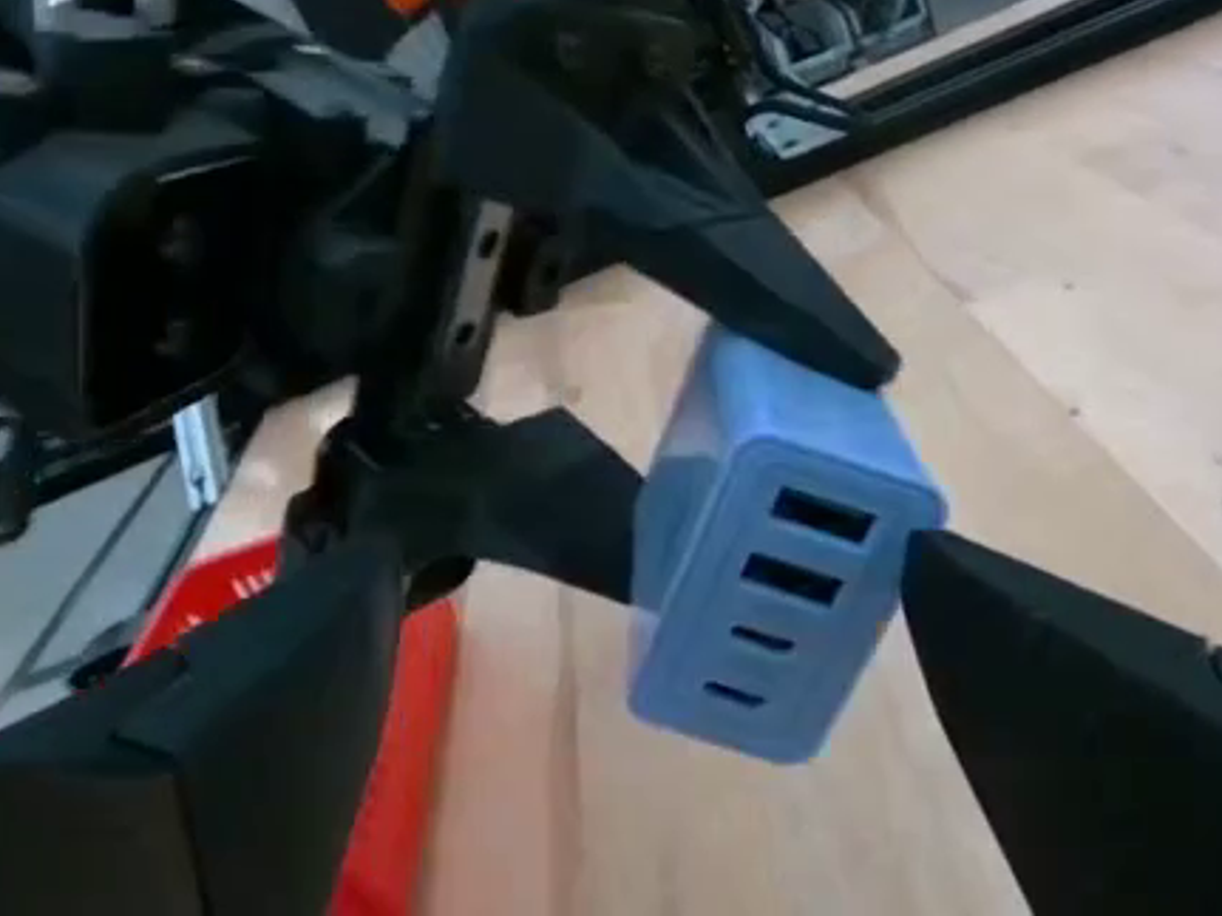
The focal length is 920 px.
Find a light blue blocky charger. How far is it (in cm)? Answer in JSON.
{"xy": [789, 500], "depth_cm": 11.1}
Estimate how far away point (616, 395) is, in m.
0.456
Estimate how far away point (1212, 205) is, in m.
0.377
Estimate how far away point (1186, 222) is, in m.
0.375
